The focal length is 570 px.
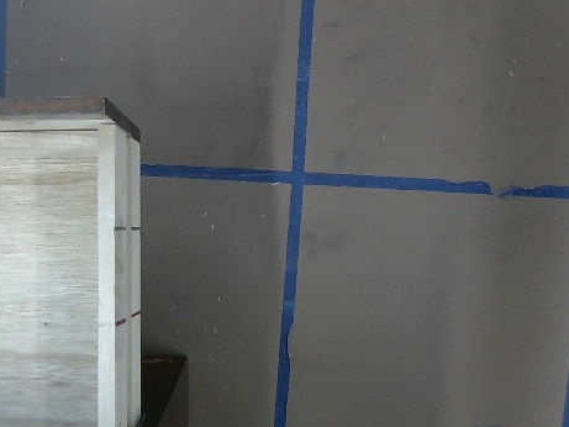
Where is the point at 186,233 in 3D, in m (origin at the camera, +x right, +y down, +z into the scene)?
(-0.080, 0.017, 0.465)

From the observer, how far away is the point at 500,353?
47.9cm

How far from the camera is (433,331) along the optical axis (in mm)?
476

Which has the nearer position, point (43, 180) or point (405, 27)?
point (43, 180)

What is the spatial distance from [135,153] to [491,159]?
0.28 metres

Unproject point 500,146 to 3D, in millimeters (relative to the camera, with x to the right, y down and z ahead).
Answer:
(170, -53, 466)

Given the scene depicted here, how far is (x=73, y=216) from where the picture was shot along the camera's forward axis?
349mm

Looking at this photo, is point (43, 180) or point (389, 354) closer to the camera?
point (43, 180)

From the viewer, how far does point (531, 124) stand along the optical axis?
465mm

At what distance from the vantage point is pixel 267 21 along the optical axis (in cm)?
45.3

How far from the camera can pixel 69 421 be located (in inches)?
13.47

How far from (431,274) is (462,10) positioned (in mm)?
207

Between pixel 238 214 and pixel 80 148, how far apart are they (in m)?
0.16

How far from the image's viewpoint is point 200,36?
0.45m

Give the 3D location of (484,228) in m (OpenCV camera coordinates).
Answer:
(0.160, 0.013, 0.471)

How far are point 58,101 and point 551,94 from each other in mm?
369

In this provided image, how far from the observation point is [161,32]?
451 mm

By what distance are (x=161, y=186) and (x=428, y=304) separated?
0.783 feet

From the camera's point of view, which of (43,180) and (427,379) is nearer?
(43,180)

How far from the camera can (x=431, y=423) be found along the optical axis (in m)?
0.48

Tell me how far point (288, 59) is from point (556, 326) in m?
0.31
